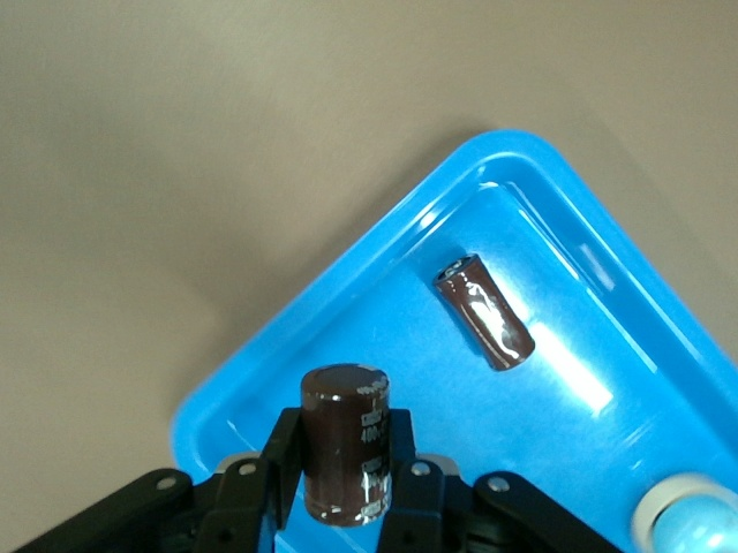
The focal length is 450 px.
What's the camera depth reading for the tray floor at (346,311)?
About 26.0 cm.
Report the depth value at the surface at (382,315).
About 26.1 cm.
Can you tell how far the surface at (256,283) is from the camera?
About 25.9 cm.
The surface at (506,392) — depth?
About 26.9 cm.
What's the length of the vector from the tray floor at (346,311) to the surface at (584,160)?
About 16.1 cm.
